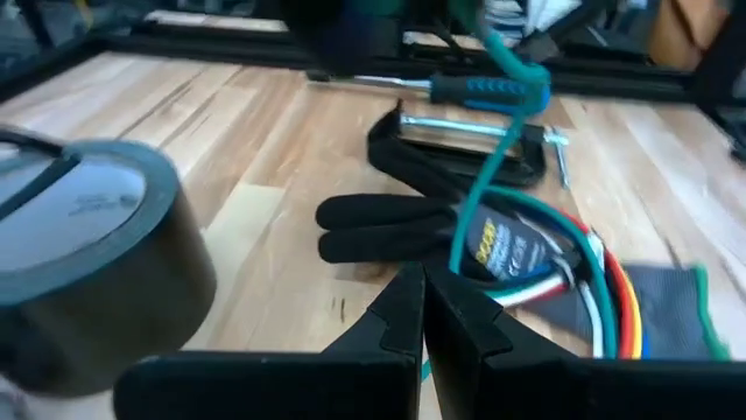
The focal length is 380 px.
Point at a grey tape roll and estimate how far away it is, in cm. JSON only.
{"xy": [105, 302], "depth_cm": 14.8}
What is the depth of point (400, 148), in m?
0.268
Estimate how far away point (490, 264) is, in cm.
21.9
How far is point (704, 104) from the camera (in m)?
0.422
